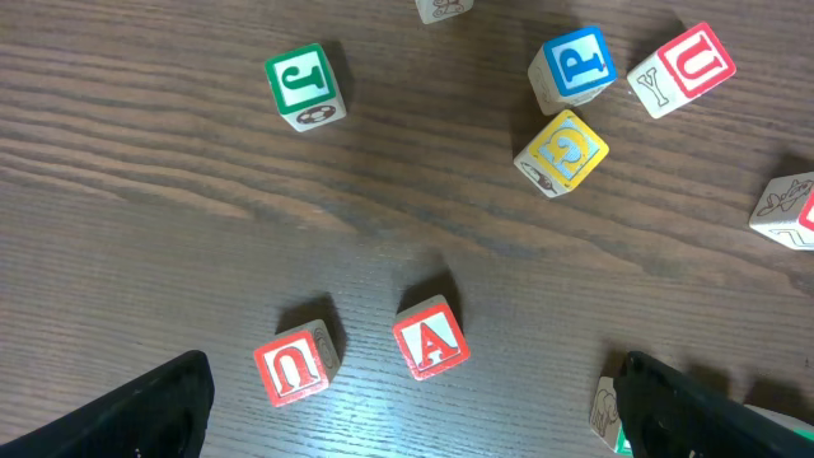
The true width of the wooden cube seen at <298, 360> is 3.9 cm.
